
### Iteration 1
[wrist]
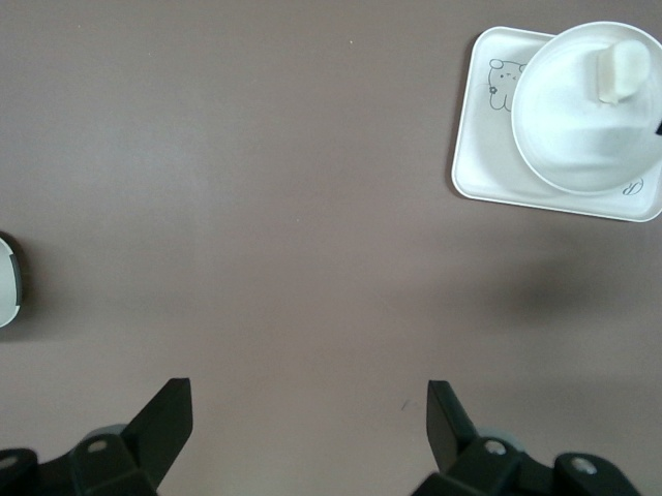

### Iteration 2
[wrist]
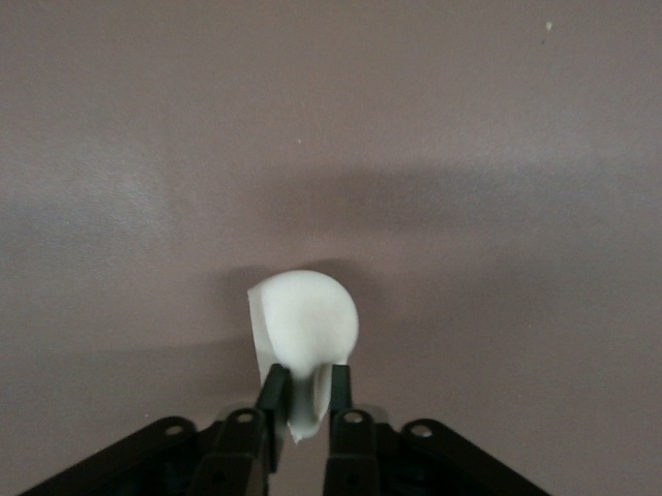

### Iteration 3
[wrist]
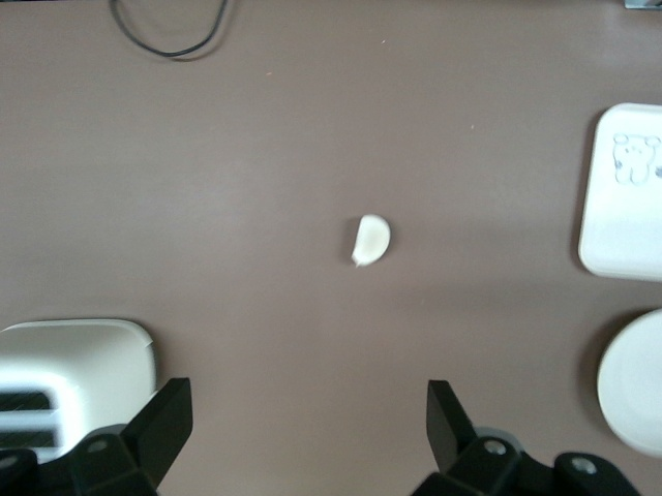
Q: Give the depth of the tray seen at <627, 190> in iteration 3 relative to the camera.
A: 20.7 inches.
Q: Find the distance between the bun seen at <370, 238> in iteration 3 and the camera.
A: 21.0 inches.
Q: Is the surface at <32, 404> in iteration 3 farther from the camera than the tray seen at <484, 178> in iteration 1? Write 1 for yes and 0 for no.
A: 0
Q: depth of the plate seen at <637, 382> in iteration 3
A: 21.6 inches.
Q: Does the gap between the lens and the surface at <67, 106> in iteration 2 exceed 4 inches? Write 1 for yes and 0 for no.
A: 1
